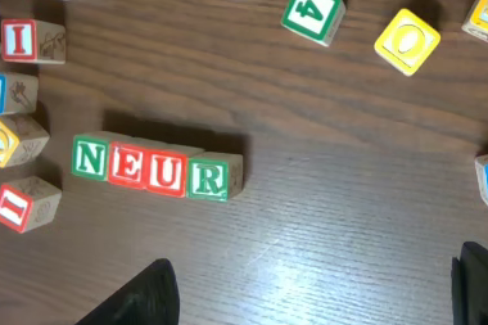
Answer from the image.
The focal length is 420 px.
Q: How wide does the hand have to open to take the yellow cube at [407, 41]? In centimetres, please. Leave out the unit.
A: 3.0
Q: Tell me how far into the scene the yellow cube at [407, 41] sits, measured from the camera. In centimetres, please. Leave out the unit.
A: 24.9
